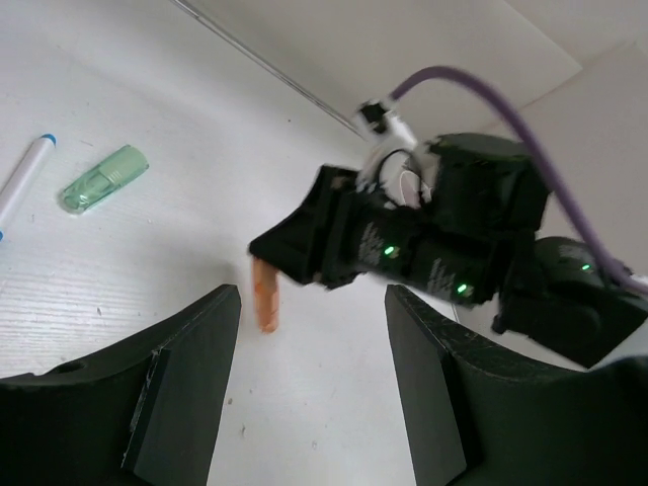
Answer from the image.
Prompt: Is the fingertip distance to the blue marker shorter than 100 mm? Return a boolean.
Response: false

